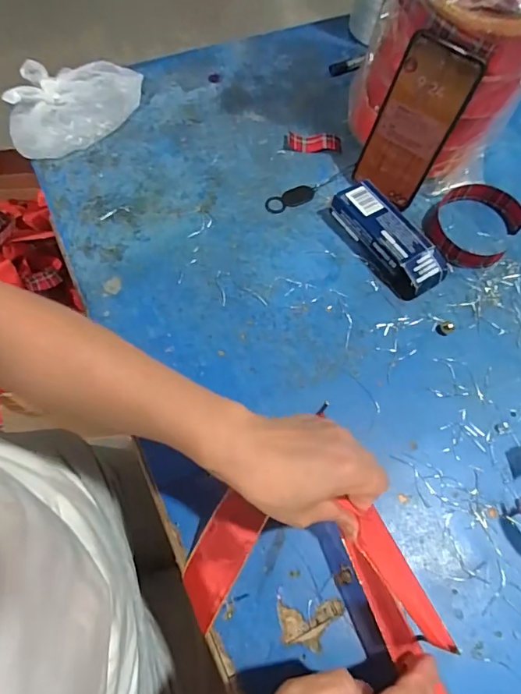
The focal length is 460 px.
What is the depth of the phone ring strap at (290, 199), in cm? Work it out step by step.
Edge pixels: (265, 208), (317, 188)
Real size across the line of sight ≈ 6.5 cm
Size in pixels = √((317 − 265)² + (208 − 188)²) = 56 px
Depth = focal length × real size ÷ size in pixels = 460 × 6.5 ÷ 56 = 53.4 cm
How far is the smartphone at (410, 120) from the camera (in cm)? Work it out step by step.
Edge pixels: (455, 44), (381, 192)
Real size across the line of sight ≈ 17.4 cm
Size in pixels = √((455 − 381)² + (192 − 44)²) = 165 px
Depth = focal length × real size ÷ size in pixels = 460 × 17.4 ÷ 165 = 48.5 cm
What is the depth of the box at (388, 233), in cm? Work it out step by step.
Edge pixels: (338, 192), (432, 288)
Real size across the line of sight ≈ 14.6 cm
Size in pixels = √((432 − 338)² + (288 − 192)²) = 134 px
Depth = focal length × real size ÷ size in pixels = 460 × 14.6 ÷ 134 = 50.1 cm
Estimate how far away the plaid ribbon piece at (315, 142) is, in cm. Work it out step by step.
Edge pixels: (283, 142), (341, 144)
Real size across the line of sight ≈ 7.1 cm
Size in pixels = √((341 − 283)² + (144 − 142)²) = 58 px
Depth = focal length × real size ÷ size in pixels = 460 × 7.1 ÷ 58 = 56.3 cm
